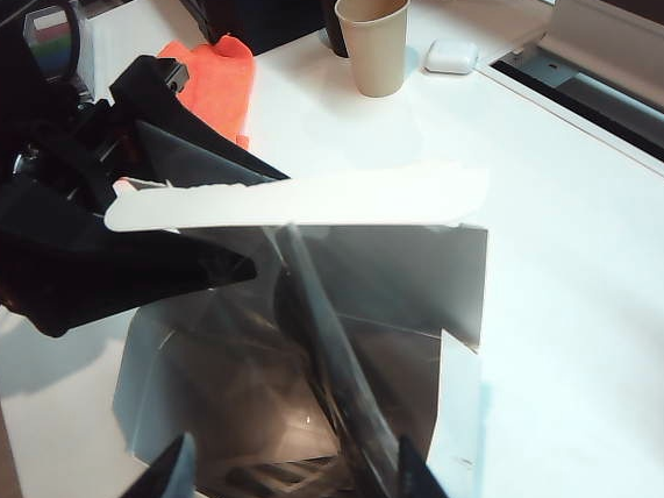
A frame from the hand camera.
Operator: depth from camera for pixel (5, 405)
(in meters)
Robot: From the viewpoint of this photo, pixel (5, 405) is 0.411 m away.
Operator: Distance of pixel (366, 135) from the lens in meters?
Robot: In camera coordinates, pixel (366, 135) has a depth of 0.545 m.
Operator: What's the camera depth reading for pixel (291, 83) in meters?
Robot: The range from the camera to pixel (291, 83) is 0.626 m.
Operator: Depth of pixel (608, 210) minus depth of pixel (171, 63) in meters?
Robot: With pixel (171, 63) set to zero depth, pixel (608, 210) sits at 0.172 m.
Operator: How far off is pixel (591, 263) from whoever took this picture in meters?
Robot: Seen from the camera, pixel (591, 263) lies at a depth of 0.409 m.
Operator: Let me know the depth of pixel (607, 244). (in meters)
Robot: The estimated depth of pixel (607, 244) from the camera is 0.417 m.
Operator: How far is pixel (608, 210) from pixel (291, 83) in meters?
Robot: distance from pixel (608, 210) to pixel (291, 83) is roughly 0.374 m
